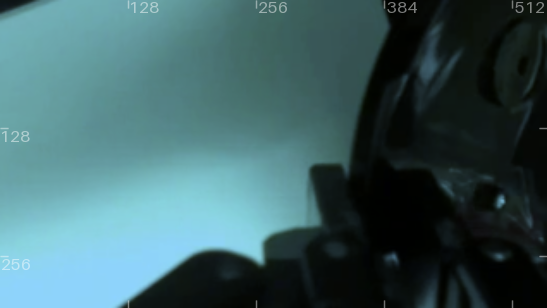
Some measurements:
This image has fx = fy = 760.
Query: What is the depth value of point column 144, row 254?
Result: 20.5 centimeters.
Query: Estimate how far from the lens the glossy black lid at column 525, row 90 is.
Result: 20.3 centimeters.
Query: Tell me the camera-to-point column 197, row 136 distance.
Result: 20.4 centimeters.
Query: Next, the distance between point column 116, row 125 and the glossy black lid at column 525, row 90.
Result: 10.8 centimeters.
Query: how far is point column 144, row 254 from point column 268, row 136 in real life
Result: 4.7 centimeters.
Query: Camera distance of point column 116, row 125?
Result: 19.8 centimeters.
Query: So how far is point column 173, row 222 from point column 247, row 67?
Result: 4.6 centimeters.
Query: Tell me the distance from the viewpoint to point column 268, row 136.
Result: 20.9 centimeters.
